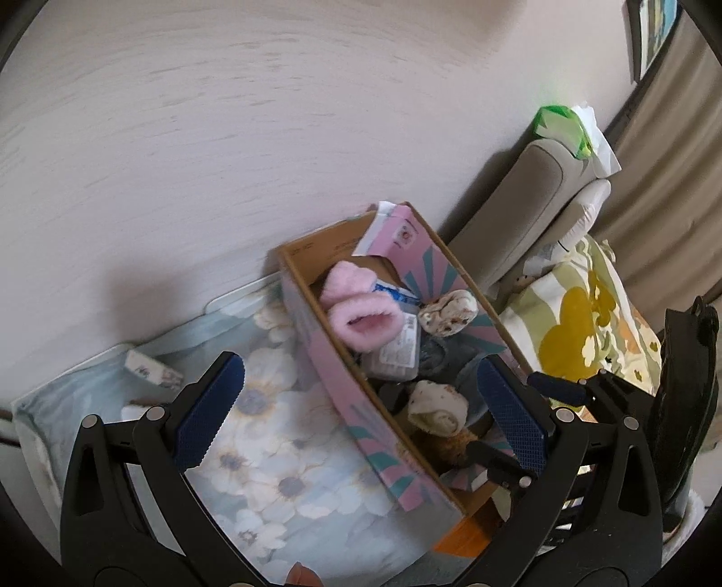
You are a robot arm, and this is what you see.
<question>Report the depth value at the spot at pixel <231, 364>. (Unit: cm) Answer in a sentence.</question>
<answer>Relative to the camera, the spot at pixel <231, 364> sits at a depth of 9.6 centimetres.</answer>
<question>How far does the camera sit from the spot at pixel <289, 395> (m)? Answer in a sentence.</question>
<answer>From the lens, the spot at pixel <289, 395> is about 0.312 metres away.</answer>
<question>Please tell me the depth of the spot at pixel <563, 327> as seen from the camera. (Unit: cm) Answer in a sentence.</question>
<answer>Seen from the camera, the spot at pixel <563, 327> lies at a depth of 52.7 centimetres.</answer>
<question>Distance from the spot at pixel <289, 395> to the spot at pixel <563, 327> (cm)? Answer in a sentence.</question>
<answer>The actual distance between the spot at pixel <563, 327> and the spot at pixel <289, 395> is close to 60.5 centimetres.</answer>
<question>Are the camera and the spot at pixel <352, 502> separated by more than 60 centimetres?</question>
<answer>nope</answer>
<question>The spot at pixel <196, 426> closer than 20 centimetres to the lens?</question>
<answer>yep</answer>
